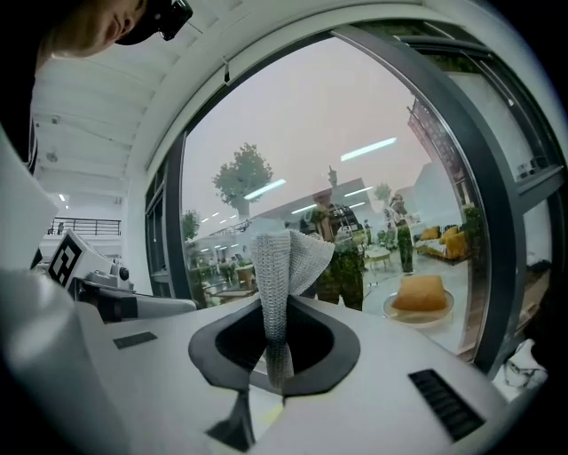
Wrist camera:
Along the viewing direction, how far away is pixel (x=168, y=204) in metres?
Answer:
0.857
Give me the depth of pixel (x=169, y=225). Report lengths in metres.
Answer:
0.837
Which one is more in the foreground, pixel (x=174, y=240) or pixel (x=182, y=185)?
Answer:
pixel (x=174, y=240)
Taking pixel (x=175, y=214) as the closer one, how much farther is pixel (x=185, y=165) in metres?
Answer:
0.169
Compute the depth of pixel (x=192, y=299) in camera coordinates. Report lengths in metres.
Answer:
0.826
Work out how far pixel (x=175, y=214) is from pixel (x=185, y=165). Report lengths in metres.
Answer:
0.532
